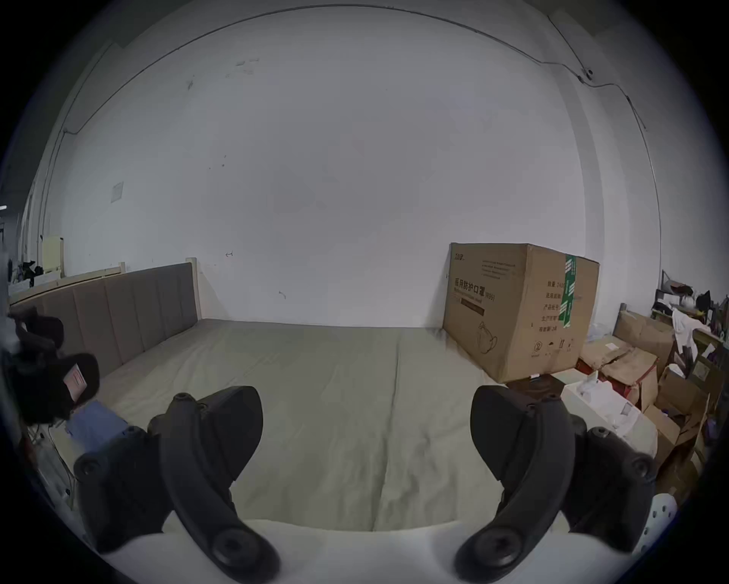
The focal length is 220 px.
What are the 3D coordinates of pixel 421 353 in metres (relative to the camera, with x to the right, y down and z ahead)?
(0.245, 0.260, 0.885)

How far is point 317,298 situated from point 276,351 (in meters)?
0.397

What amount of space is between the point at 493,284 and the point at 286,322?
105.2 centimetres

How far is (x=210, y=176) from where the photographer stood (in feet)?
3.174

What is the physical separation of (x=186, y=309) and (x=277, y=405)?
0.929 m

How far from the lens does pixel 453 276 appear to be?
3.627 ft

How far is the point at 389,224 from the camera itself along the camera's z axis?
3.550 feet

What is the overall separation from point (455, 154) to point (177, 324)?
5.924 feet

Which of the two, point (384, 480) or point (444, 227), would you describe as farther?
point (444, 227)

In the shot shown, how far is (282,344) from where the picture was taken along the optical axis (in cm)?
89.8

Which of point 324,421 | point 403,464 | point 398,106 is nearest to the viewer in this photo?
point 403,464

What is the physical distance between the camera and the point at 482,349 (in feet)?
2.569

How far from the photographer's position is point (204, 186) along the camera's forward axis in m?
0.977

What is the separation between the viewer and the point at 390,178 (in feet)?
3.377

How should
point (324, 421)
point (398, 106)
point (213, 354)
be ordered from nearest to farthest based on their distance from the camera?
point (324, 421)
point (213, 354)
point (398, 106)

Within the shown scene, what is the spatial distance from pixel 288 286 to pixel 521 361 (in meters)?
1.135

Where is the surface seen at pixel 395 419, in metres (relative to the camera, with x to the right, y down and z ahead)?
(0.082, 0.329, 0.497)

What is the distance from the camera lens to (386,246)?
1106 millimetres

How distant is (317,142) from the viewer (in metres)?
0.971

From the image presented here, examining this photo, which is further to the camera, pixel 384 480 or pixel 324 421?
pixel 324 421

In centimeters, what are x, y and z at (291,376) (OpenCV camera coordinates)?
(-24.2, 28.0, 66.2)

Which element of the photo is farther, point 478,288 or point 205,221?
point 205,221

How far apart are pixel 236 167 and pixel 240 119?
350 mm
